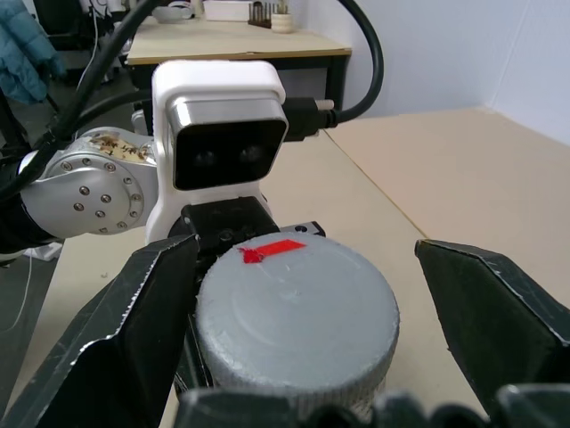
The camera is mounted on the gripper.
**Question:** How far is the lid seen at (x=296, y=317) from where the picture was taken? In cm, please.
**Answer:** Maybe 7.8 cm.

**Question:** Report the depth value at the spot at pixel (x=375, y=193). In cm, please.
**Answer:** Depth: 47.7 cm.

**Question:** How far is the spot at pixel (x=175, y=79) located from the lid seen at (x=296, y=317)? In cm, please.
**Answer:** Around 8.8 cm.

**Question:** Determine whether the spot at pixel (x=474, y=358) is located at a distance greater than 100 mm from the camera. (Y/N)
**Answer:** N

